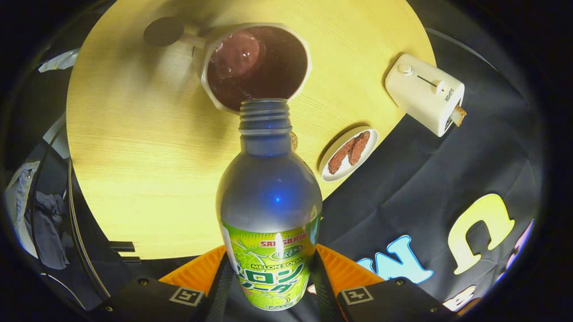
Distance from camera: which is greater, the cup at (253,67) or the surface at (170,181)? The surface at (170,181)
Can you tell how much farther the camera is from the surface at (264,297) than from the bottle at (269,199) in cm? 2.3 cm
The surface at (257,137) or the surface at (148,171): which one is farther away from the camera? The surface at (148,171)
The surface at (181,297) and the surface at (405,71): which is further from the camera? The surface at (405,71)
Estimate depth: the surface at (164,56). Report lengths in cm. 14.3 cm
